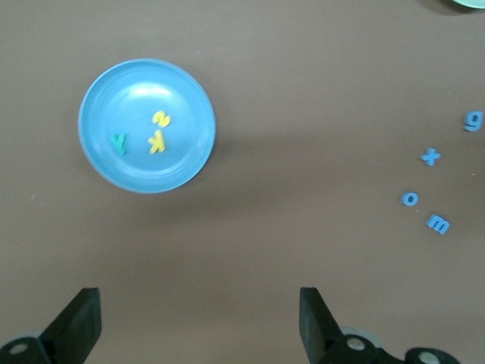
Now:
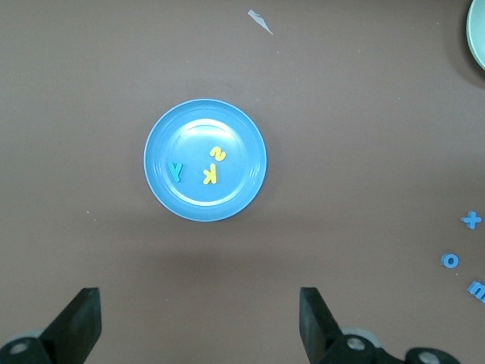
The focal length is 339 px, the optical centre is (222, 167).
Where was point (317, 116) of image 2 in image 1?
[265, 65]
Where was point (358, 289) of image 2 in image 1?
[322, 237]
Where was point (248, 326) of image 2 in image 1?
[217, 286]
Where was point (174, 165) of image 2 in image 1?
[117, 136]
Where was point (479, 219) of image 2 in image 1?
[438, 155]
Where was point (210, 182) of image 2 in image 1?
[158, 150]
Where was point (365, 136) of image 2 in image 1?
[318, 81]
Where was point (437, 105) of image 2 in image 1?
[394, 38]
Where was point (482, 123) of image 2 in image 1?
[441, 54]
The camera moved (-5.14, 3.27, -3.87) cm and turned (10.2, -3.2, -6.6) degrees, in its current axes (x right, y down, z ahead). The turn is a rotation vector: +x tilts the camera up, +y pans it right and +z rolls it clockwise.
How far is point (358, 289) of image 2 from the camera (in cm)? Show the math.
Same point in image 1: (322, 237)
Lens distortion: small
Without the rotation = (322, 237) rotated by (-10.2, 3.2, 6.6) degrees = (336, 318)
Disparity in y = 318 - 289 = 29 px
Pixels from centre = 318 - 167 = 151 px
Depth = (focal length × move down - pixels from centre × move ahead) / disparity = (339 × 3.27 - 151 × (-3.87)) / 29 = (1108.53 - (-584.37)) / 29 = 1692.9 / 29 = 58.4 cm
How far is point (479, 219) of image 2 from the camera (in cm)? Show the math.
Same point in image 1: (438, 155)
Lens distortion: small
Without the rotation = (438, 155) rotated by (-10.2, 3.2, 6.6) degrees = (466, 244)
Disparity in y = 244 - 219 = 25 px
Pixels from centre = 244 - 167 = 77 px
Depth = (focal length × move down - pixels from centre × move ahead) / disparity = (339 × 3.27 - 77 × (-3.87)) / 25 = (1108.53 - (-297.99)) / 25 = 1406.52 / 25 = 56.3 cm
